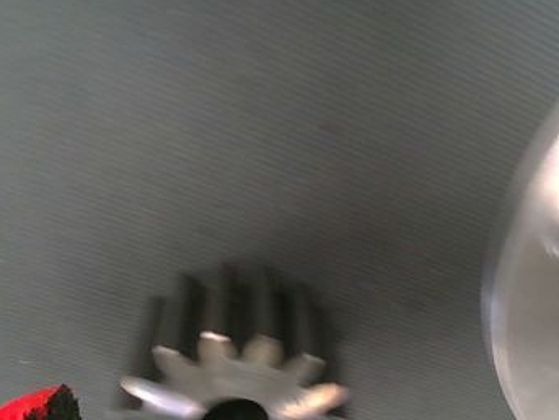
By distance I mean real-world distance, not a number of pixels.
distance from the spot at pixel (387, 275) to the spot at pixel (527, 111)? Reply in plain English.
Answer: Around 4 cm.
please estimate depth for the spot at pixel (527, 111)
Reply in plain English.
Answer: Looks like 11 cm.
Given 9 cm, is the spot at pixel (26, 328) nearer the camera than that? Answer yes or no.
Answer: No
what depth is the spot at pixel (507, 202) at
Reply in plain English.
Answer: 12 cm or so.
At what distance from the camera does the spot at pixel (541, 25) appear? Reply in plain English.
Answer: Close to 11 cm.
